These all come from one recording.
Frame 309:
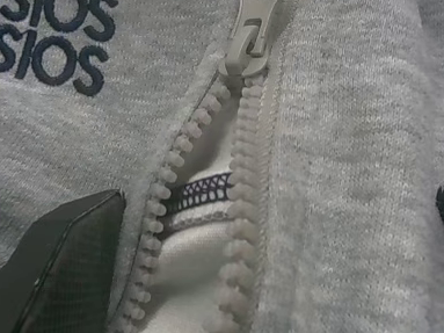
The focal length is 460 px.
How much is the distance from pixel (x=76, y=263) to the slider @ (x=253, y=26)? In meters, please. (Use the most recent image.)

0.065 m.

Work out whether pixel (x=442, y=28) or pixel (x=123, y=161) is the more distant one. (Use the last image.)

Pixel (x=442, y=28).

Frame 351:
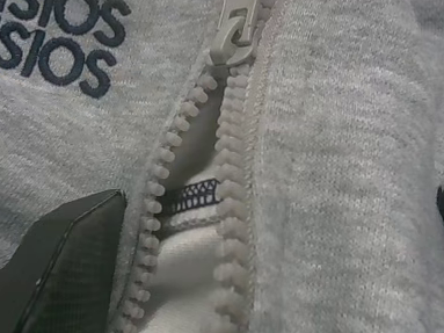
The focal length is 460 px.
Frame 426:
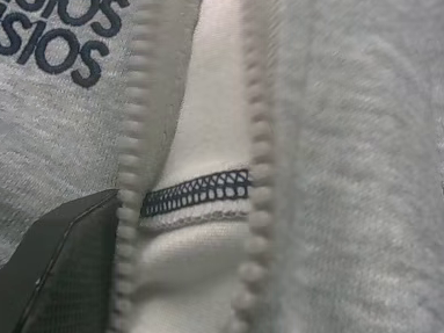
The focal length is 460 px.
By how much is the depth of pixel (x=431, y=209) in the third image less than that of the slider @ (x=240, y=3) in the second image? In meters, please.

0.027 m.

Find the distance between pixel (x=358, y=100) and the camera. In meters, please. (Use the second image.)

0.091 m.

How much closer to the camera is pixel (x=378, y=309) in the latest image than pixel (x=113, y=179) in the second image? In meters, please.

0.037 m.

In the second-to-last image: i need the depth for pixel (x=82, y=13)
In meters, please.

0.118 m.

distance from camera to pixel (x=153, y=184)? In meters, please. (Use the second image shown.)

0.095 m.

